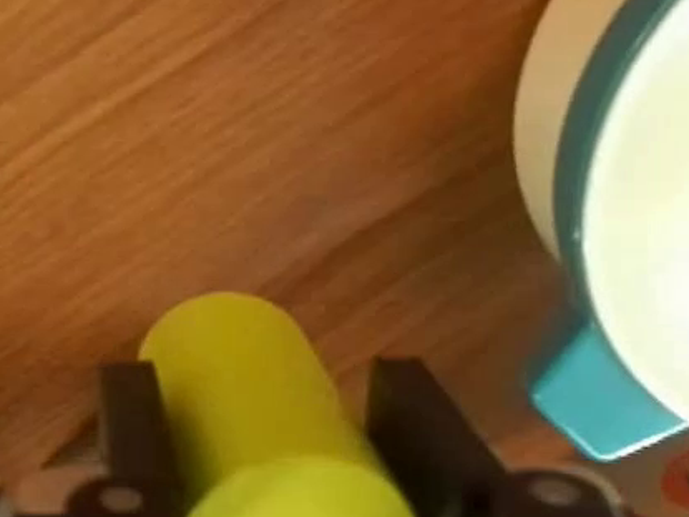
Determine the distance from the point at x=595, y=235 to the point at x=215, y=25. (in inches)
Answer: Approximately 3.8 in.
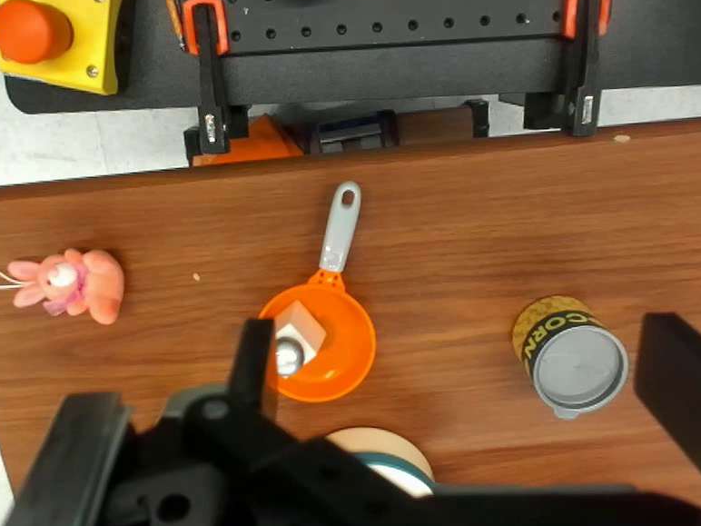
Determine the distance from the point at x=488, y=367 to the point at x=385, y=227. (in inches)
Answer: Approximately 5.6 in.
